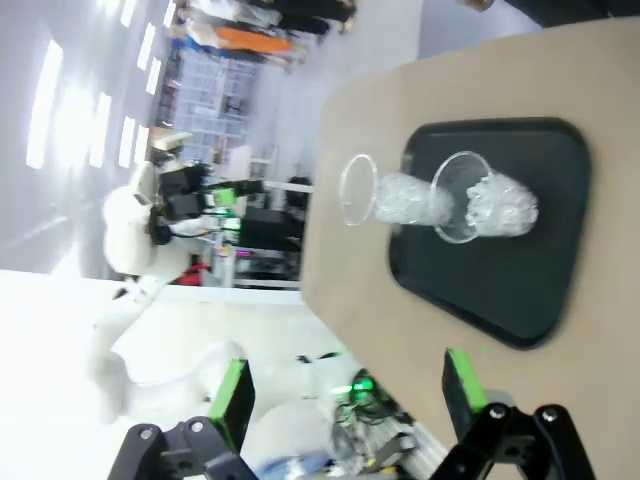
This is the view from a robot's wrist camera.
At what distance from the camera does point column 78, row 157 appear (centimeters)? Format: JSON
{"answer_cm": 297.5}
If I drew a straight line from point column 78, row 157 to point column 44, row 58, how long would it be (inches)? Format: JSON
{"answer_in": 44.0}
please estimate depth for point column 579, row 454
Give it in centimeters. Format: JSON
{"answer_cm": 6.6}
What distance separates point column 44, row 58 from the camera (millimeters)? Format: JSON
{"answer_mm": 2078}
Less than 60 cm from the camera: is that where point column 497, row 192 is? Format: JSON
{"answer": true}
